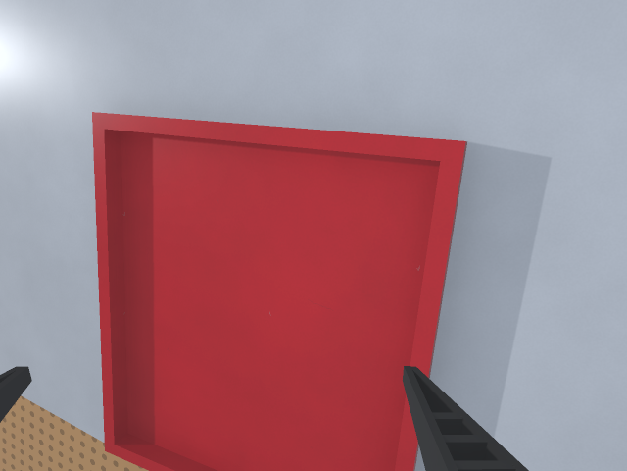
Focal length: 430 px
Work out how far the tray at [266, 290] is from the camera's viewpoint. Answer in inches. 7.7
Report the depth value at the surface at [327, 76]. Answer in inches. 6.7
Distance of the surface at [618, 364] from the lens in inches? 5.9
